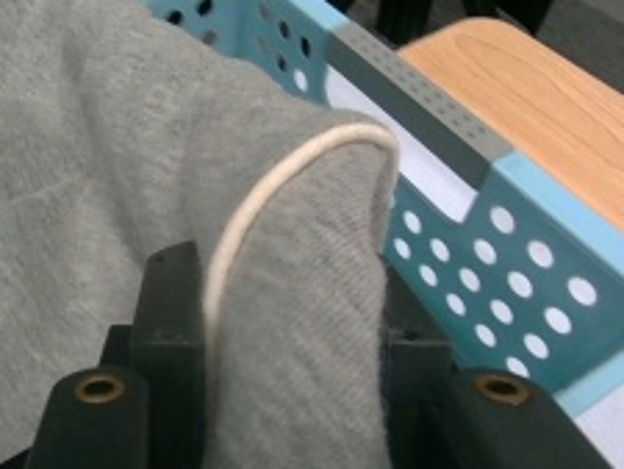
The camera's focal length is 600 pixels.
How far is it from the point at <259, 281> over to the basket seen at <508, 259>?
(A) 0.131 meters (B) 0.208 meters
(A)
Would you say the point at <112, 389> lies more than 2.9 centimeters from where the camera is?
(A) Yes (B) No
(A)
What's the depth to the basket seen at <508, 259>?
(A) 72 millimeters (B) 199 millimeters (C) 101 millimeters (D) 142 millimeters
(B)
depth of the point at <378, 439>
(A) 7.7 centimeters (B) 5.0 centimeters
(A)
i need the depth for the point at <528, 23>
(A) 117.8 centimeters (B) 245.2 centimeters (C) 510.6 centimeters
(A)
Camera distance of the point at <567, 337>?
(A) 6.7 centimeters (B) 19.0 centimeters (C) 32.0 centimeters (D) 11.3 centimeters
(B)
